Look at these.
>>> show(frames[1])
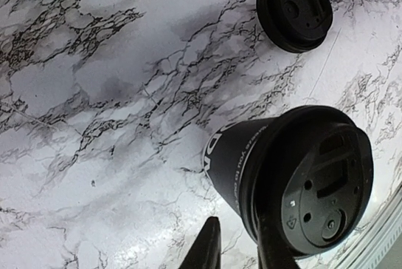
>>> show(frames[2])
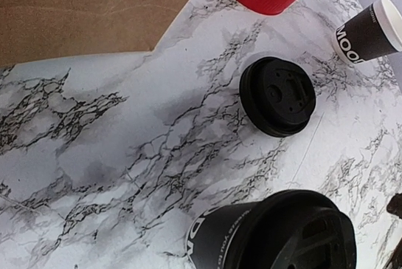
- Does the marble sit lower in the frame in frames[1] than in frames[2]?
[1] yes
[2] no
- 2
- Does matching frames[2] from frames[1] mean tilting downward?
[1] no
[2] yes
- 1
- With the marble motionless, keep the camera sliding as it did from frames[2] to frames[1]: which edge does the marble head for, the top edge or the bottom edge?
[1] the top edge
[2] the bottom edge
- 1
